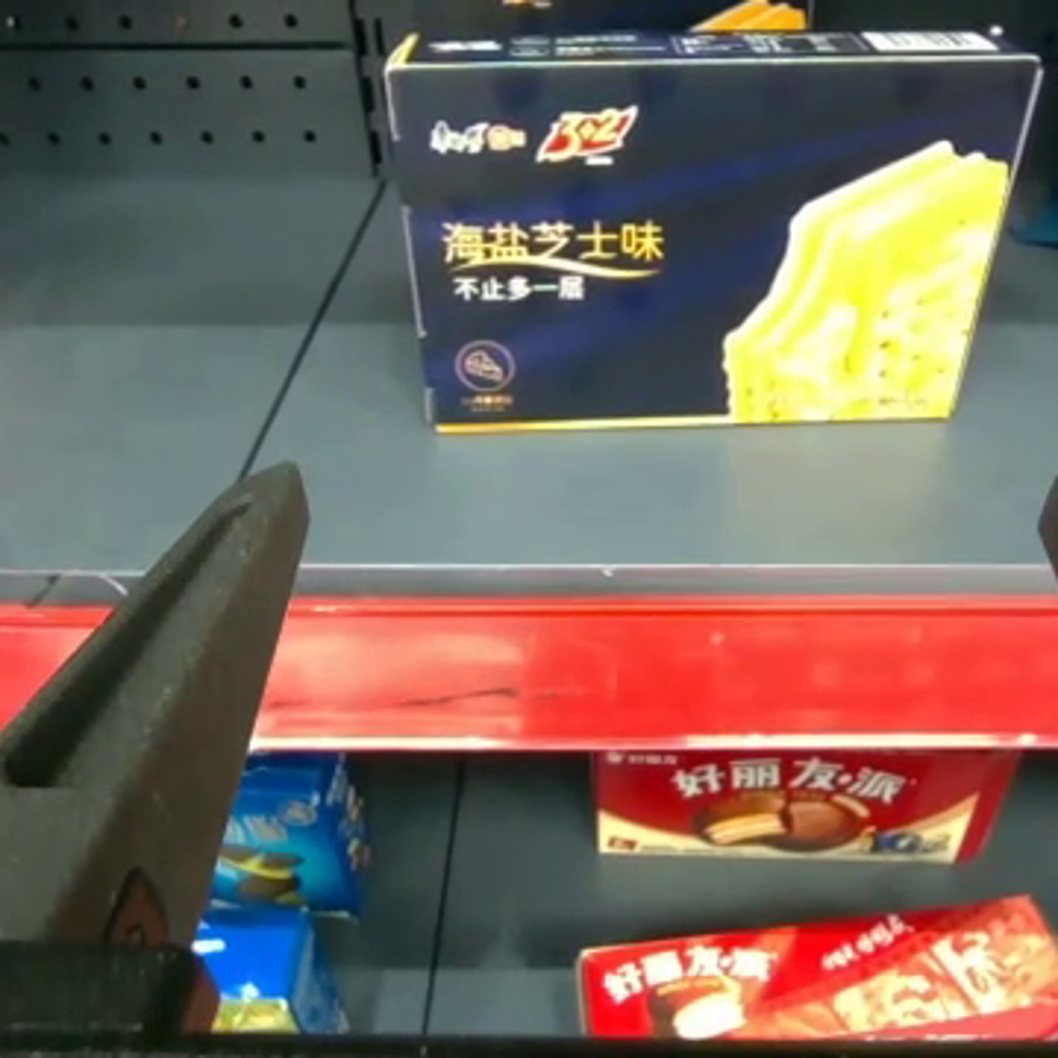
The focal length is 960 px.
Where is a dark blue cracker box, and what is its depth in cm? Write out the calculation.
Position in the image: (712, 239)
Endpoints: (404, 231), (1003, 216)
Size in pixels = √((1003 − 404)² + (231 − 216)²) = 599 px
Real size ≈ 15.7 cm
Depth = focal length × real size / size in pixels = 960 × 15.7 / 599 = 25.2 cm
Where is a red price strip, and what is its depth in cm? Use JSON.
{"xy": [648, 674], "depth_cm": 24.3}
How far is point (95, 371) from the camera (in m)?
0.318
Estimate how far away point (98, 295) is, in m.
0.360
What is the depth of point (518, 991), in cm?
55.4
